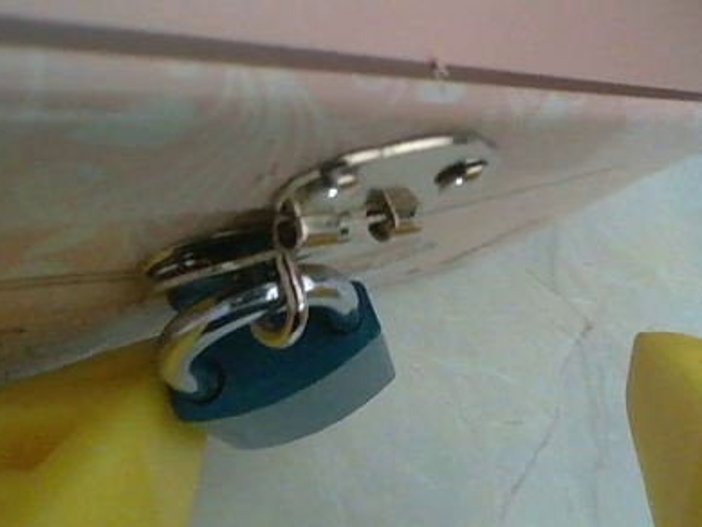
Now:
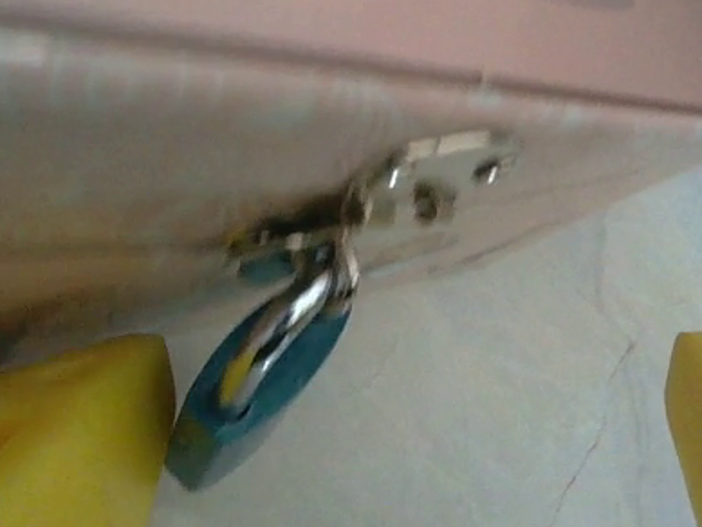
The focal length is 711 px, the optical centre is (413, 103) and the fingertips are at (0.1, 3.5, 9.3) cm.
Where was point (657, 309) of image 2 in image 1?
[618, 284]
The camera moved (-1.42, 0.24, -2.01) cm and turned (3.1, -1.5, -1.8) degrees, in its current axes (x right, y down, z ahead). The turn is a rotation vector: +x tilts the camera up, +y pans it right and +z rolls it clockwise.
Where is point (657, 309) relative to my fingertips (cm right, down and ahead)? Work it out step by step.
Match in image 1: (618, 284)
Lens distortion: small
Without the rotation = (618, 284) rotated by (-3.1, 1.5, 1.8) degrees = (635, 334)
Disparity in y = 334 - 309 = 25 px
Pixels from centre = 334 - 103 = 231 px
Depth = (focal length * move down - pixels from centre * move ahead) / disparity = (711 * 0.24 - 231 * (-2.01)) / 25 = (170.64 - (-464.31)) / 25 = 634.95 / 25 = 25.4 cm
Right of the camera = (x - centre x) * depth / focal length = (657 - 413) * 25.4 / 711 = 8.7 cm
Down from the camera = (y - centre y) * depth / focal length = (309 - 103) * 25.4 / 711 = 7.4 cm
From the fingertips = (right, down, depth) - fingertips = (8.7, 7.4, 25.4) - (0.1, 3.5, 9.3) = (8.6, 3.9, 16.1) cm
Would the fingertips close on that exact spot? no
